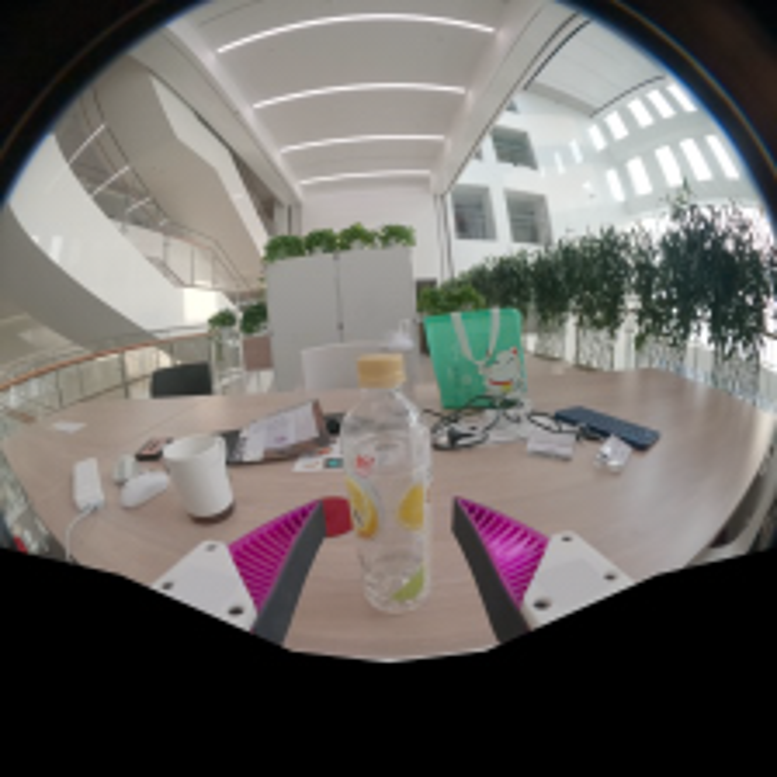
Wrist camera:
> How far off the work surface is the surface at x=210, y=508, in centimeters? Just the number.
2.7
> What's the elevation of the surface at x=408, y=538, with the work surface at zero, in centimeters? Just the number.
9.6
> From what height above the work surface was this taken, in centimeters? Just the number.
24.8
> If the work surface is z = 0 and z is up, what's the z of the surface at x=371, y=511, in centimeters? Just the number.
12.3
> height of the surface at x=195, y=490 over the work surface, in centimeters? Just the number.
5.9
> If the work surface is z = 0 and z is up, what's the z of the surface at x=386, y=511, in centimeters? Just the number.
12.3
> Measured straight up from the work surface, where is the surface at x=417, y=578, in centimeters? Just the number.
4.9
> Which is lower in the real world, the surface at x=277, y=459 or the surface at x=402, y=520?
surface at x=277, y=459
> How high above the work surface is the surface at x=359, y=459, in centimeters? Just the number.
16.1
